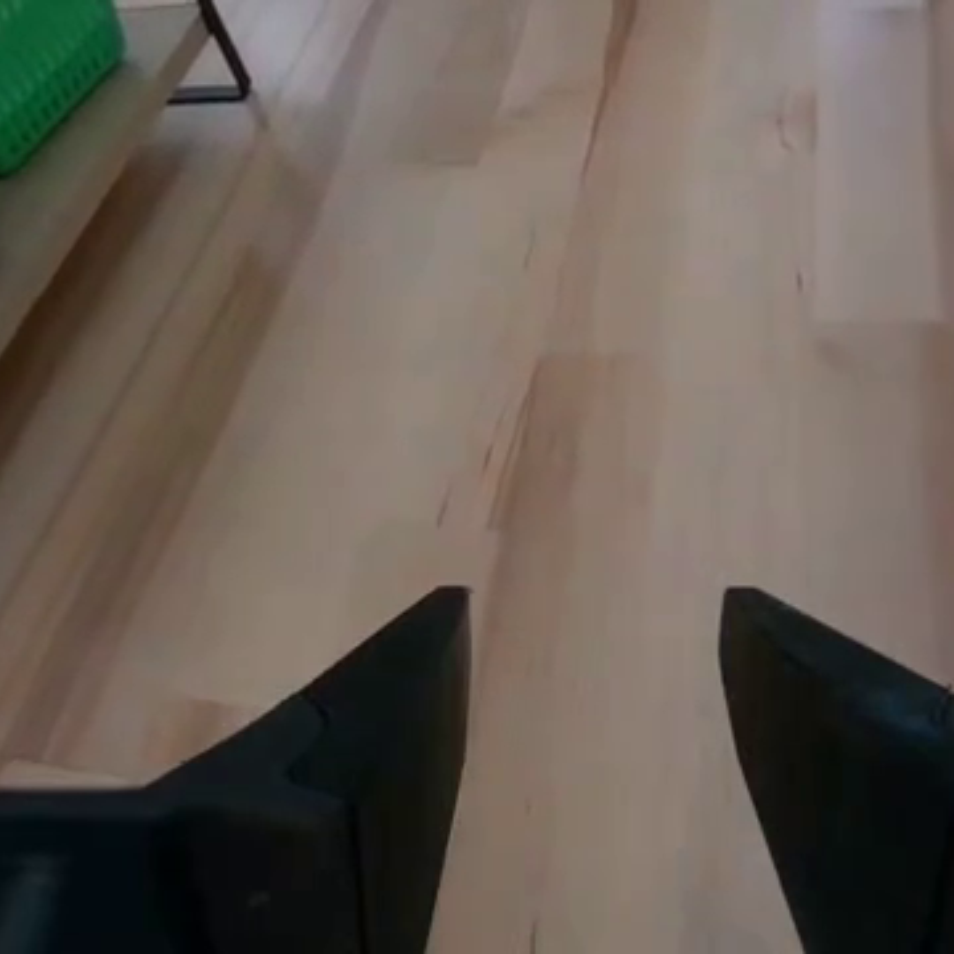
Q: If the camera wanted to lean toward the green basket near (9, 56), which way would it lean, right or left?
A: Left
Q: Does the green basket near (9, 56) appear somewhere other than left of the photo's centre?
A: No
